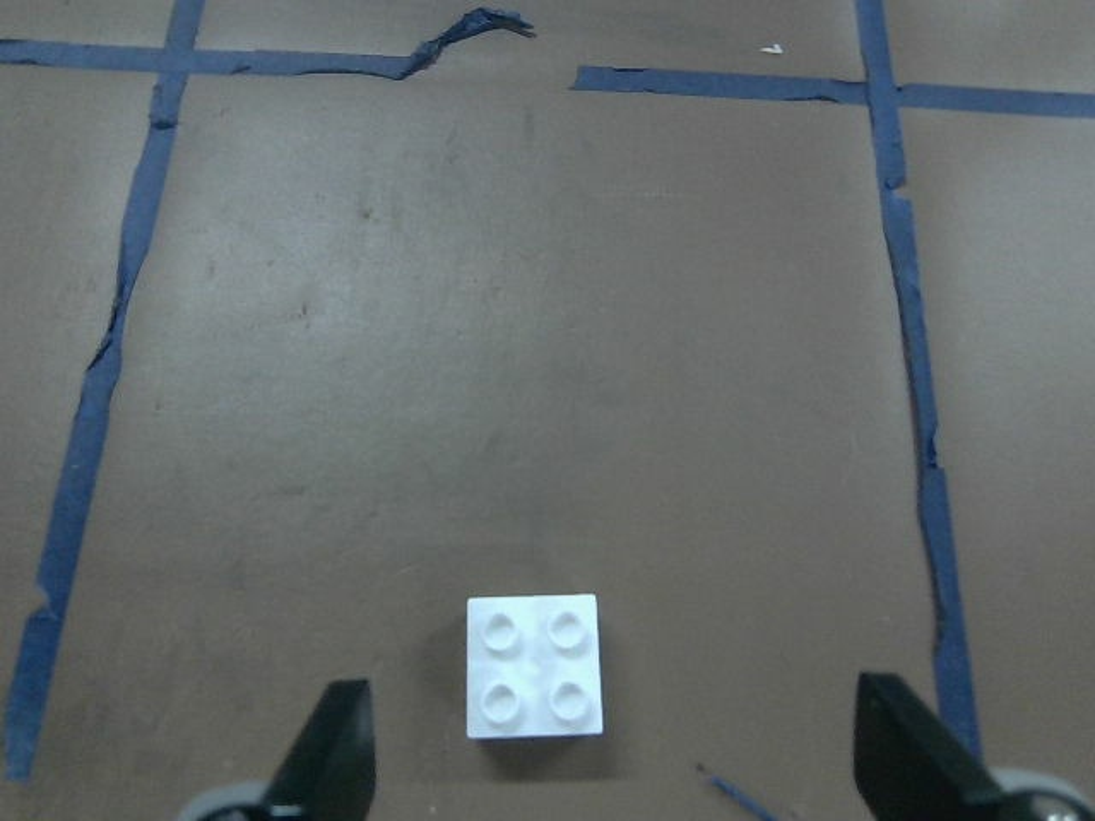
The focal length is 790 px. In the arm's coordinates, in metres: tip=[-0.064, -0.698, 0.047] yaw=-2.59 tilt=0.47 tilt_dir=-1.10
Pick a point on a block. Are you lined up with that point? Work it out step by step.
Block: at (534, 645)
Going straight down, the gripper lands at: (600, 704)
Gap right in the picture ~ -0.015 m
Gap up in the picture ~ 0.014 m
Picture right, in the arm's axes = (cos(yaw), sin(yaw)) = (cos(-2.59), sin(-2.59)) = (-0.852, -0.524)
Picture up, in the arm's axes = (-sin(yaw), cos(yaw)) = (0.524, -0.852)
Move = gap right * picture right + gap up * picture up = -0.015 * (-0.852, -0.524) + 0.014 * (0.524, -0.852) = (0.020, -0.004) m
Goal = tip + move = (-0.064, -0.698) + (0.020, -0.004) = (-0.044, -0.702) m
Distance to move = sqrt(0.020**2 + (-0.004)**2) = 0.02040 m
Lined up (within 0.02 m)? 0.02040 >= 0.02, so no
